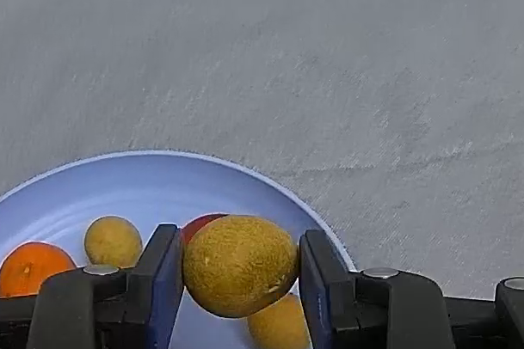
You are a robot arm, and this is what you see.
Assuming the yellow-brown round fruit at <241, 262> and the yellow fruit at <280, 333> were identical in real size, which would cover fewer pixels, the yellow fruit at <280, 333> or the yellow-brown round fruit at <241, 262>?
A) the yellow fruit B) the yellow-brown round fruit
A) the yellow fruit

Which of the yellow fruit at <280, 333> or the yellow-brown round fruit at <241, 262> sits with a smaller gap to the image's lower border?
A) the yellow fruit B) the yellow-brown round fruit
A) the yellow fruit

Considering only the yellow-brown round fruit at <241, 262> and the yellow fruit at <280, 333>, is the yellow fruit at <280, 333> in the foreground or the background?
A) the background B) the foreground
A) the background

